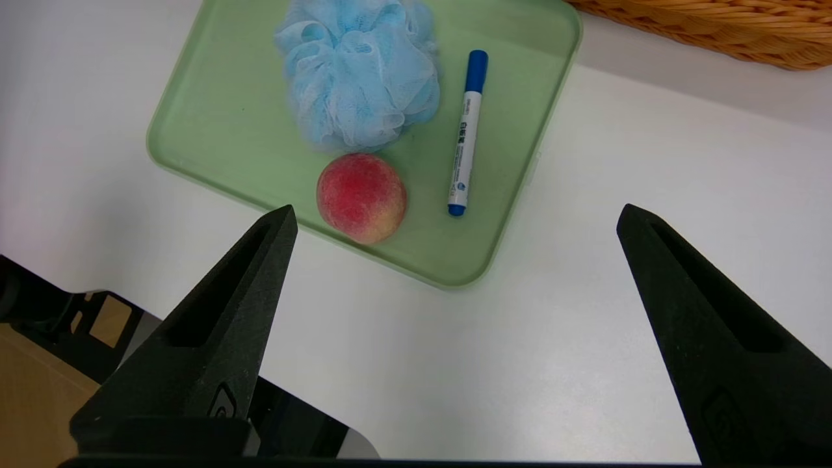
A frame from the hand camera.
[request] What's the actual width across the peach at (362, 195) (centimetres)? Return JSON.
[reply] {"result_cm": 7.3}
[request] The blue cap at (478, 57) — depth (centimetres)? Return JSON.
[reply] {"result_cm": 36.6}
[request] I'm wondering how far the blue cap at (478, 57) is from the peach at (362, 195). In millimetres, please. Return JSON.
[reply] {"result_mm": 164}
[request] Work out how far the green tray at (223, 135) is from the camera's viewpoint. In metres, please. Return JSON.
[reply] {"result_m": 0.432}
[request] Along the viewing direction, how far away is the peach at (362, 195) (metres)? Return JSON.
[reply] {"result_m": 0.318}
